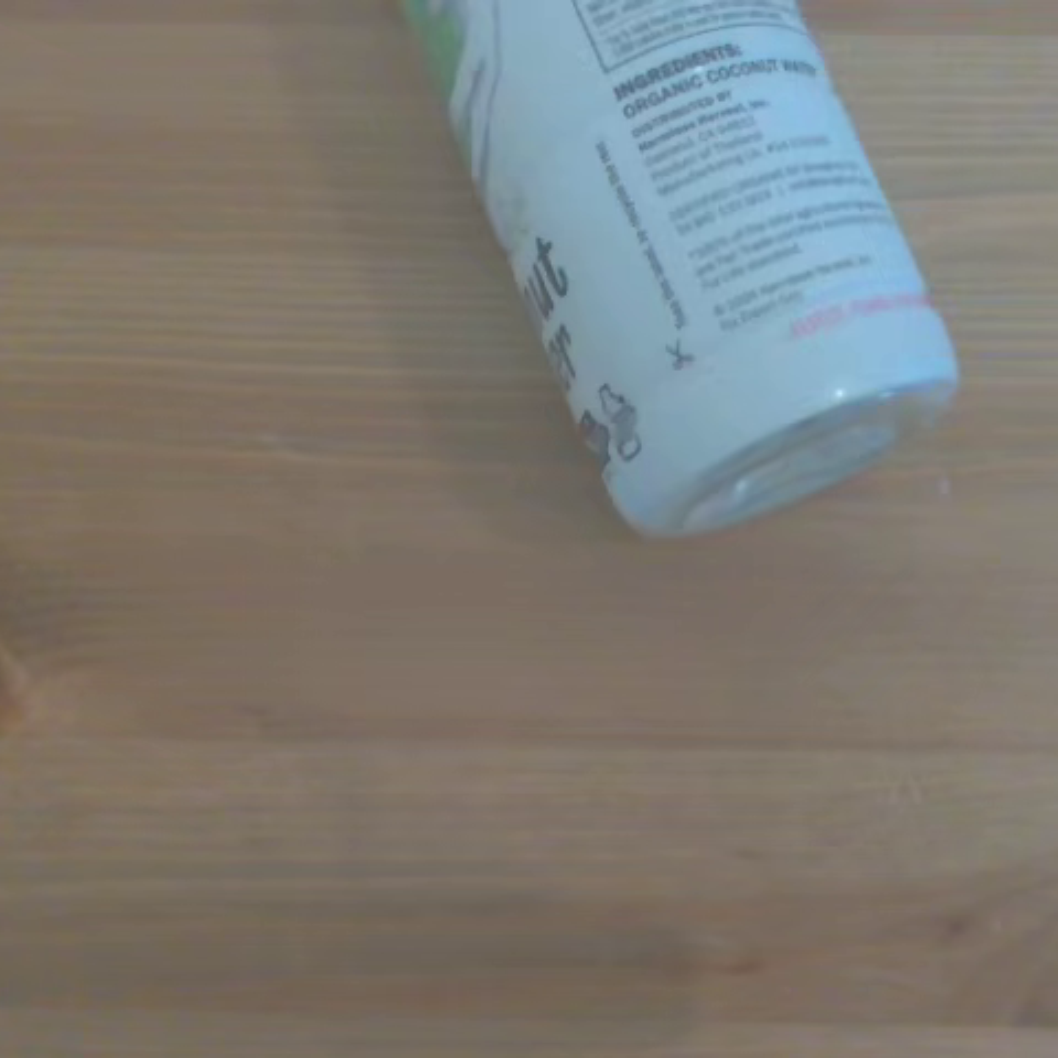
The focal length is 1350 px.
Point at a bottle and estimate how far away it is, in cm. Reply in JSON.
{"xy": [743, 331], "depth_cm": 20.6}
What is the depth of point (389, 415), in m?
0.258
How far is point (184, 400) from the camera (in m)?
0.259
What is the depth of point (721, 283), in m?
0.208
